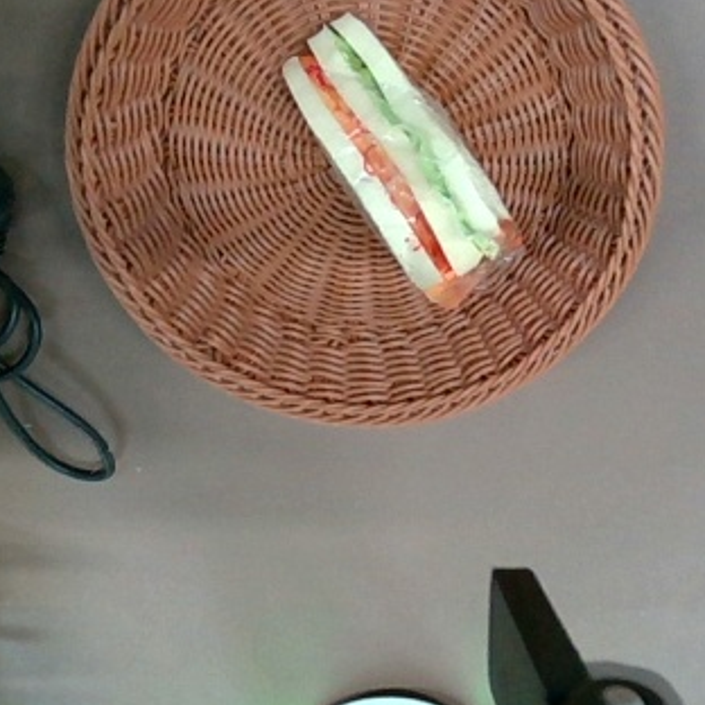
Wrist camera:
**Jaw opening for the sandwich seen at (430, 199)?**
5 cm

**Identify whichever of the sandwich seen at (430, 199) and the basket seen at (224, 229) lies farther from the camera.**
The basket

